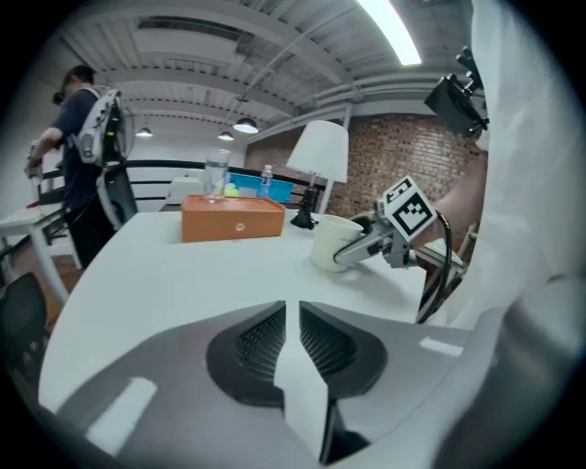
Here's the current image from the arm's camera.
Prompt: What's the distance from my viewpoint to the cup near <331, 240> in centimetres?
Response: 24.8 cm

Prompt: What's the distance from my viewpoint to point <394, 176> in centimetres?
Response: 166.3 cm

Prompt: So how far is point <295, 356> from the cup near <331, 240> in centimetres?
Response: 18.9 cm

